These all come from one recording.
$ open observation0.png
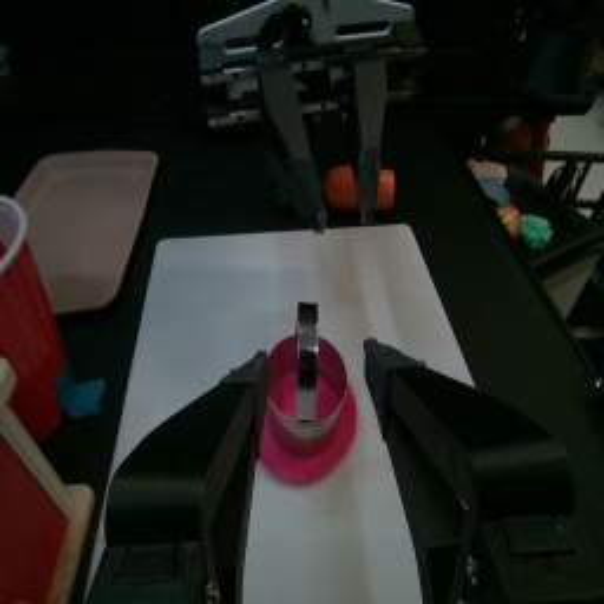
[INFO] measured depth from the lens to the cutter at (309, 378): 8 in
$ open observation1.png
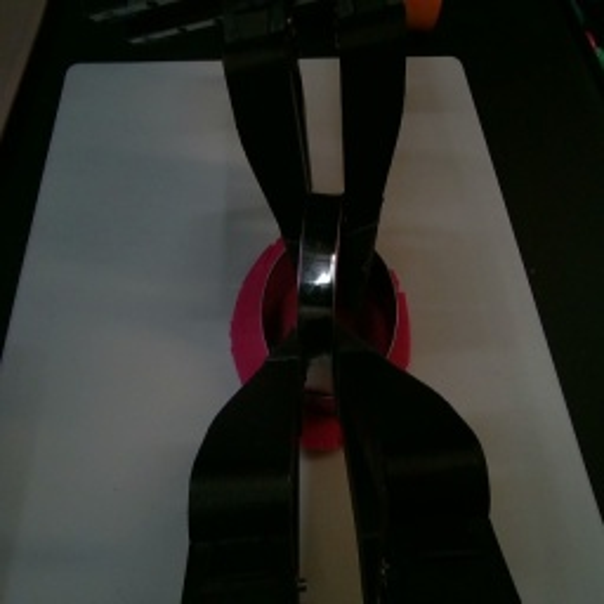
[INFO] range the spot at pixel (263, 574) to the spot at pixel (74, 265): 6 in
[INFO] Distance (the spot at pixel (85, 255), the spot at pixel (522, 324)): 8 in
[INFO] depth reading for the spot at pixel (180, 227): 7 in
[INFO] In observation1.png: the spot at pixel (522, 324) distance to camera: 7 in
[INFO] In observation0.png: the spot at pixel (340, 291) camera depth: 13 in
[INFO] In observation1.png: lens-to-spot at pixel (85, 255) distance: 7 in
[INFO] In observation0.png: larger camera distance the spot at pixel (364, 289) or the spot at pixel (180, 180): The spot at pixel (180, 180)
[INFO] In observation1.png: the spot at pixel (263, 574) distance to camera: 3 in
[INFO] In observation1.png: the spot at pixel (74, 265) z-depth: 7 in
